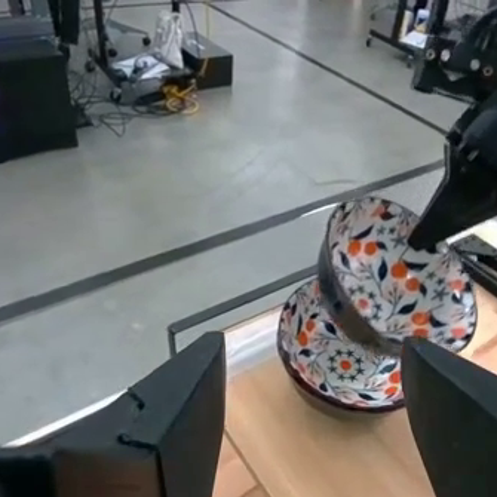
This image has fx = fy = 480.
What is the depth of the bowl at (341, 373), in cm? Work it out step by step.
Physical span ≈ 11.7 cm
Edges: (282, 311), (388, 410)
Apparent span = sqrt((388 - 282)^2 + (410 - 311)^2) = 145 px
Depth = focal length * physical span / apparent span = 480 * 11.7 / 145 = 38.7 cm
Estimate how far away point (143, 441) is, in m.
0.061
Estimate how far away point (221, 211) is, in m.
2.134
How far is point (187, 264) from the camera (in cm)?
186.0
